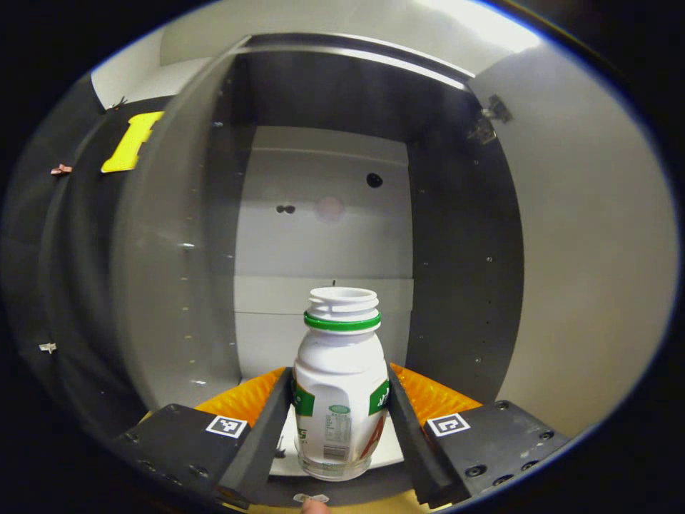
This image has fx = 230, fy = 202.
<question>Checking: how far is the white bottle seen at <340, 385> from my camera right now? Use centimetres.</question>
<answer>9.4</answer>
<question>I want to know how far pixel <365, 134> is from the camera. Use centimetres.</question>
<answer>45.4</answer>
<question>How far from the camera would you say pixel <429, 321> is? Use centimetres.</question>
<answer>38.6</answer>
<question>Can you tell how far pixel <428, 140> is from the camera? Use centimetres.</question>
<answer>38.8</answer>
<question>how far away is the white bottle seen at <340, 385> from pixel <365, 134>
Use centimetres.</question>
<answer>53.4</answer>
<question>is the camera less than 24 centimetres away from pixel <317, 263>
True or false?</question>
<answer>false</answer>
